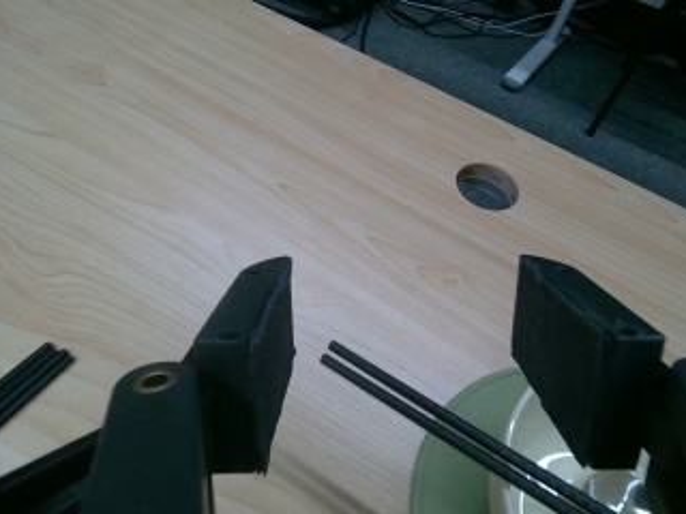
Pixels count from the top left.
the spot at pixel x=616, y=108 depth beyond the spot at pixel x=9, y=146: 1227 mm
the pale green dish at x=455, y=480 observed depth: 230 mm
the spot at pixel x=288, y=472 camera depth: 228 mm
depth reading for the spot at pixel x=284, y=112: 379 mm
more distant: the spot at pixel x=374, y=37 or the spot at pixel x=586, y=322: the spot at pixel x=374, y=37
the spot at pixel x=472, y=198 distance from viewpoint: 356 mm
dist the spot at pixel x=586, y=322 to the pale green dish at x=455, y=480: 189 mm
